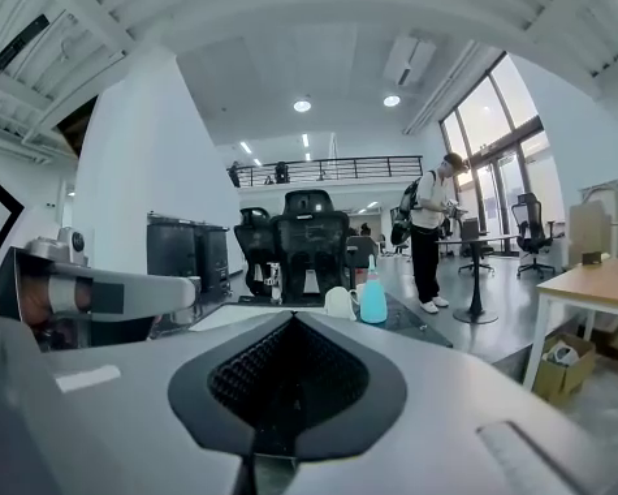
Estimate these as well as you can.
From the lens, point (128, 250) is about eighty-seven centimetres away.
The distance from the camera to the bottle @ (374, 297) is sixty centimetres.
The distance between the camera and point (401, 85) comes out to three hundred seventy-six centimetres.
Of point (182, 59) and point (446, 117), the one with the larger depth is point (446, 117).
As far as I can tell, point (331, 90) is four hundred sixty-three centimetres from the camera.
From the camera's viewpoint, the closer of point (445, 129) and point (396, 77) is point (396, 77).
The distance of the bottle @ (374, 297) from point (396, 77) is about five hundred eighty-seven centimetres.
